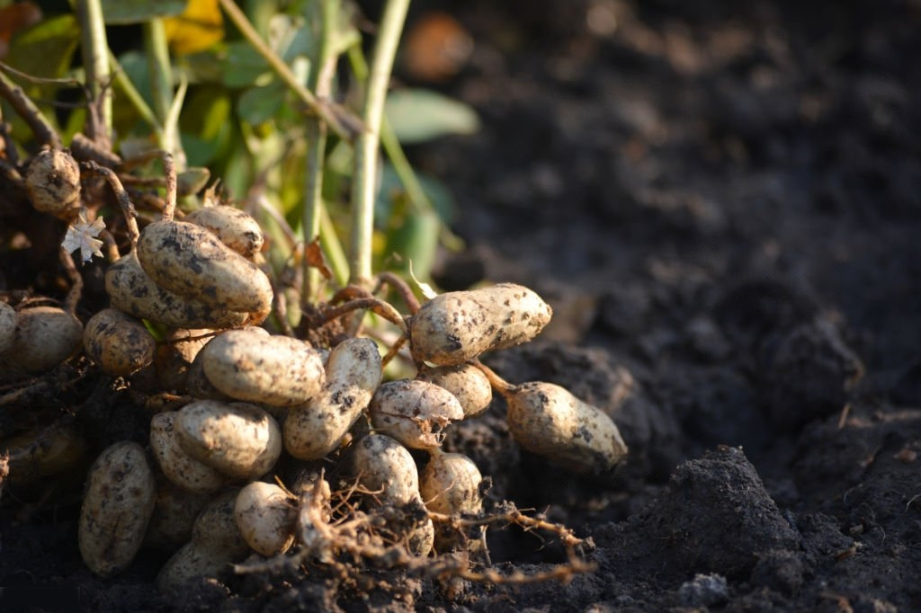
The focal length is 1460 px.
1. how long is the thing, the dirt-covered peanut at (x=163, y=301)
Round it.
About 3 cm.
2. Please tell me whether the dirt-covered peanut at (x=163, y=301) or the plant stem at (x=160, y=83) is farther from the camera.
The plant stem is the more distant one.
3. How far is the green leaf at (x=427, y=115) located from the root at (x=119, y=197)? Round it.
About 20 cm.
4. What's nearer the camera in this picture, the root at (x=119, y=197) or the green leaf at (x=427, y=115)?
Pretty sure it's the root.
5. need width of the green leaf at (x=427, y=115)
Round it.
It's about 2 cm across.
